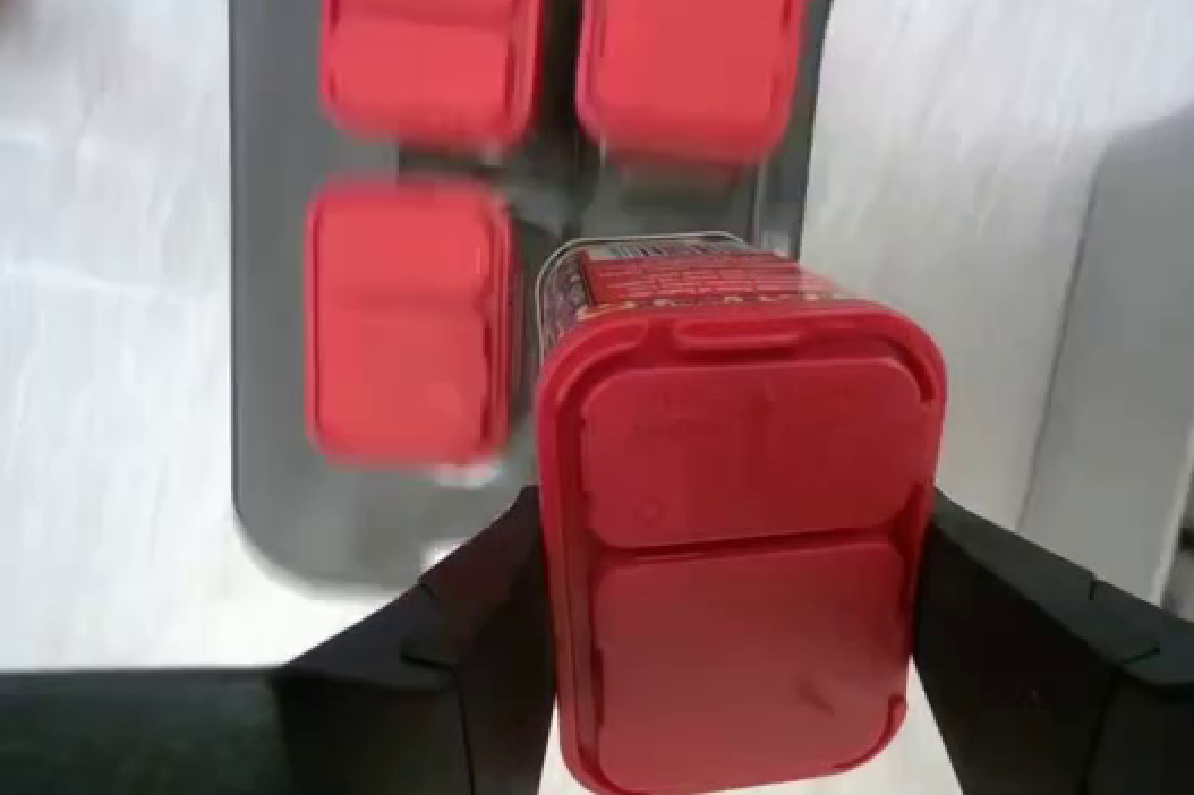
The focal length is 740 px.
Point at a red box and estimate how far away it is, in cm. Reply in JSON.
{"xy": [732, 553], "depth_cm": 9.0}
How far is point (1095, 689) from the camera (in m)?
0.061
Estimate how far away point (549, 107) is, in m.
0.164
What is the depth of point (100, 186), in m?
0.237
